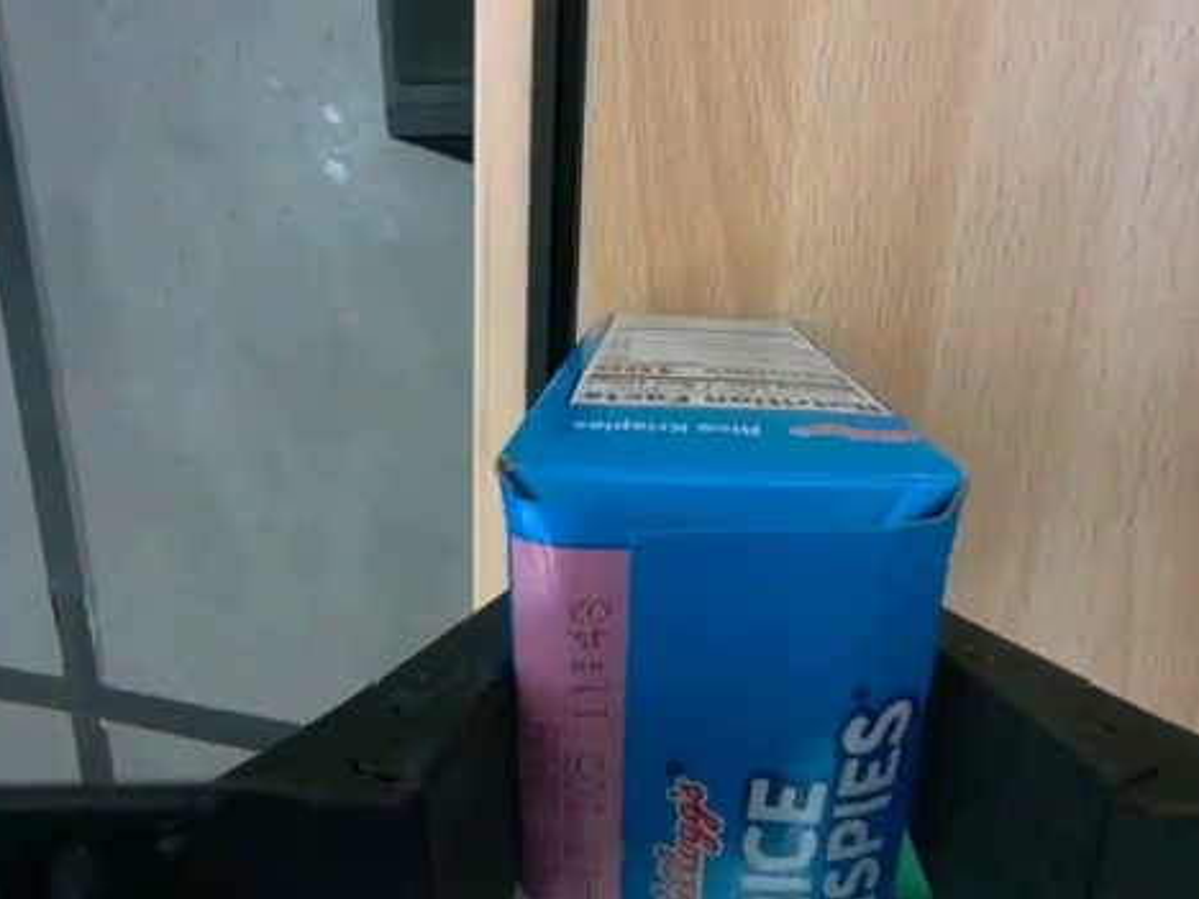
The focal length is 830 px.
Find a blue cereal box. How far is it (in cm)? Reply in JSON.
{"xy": [731, 498], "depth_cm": 6.9}
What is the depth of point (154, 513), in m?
1.29
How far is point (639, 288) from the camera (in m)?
0.19
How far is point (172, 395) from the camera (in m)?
1.23
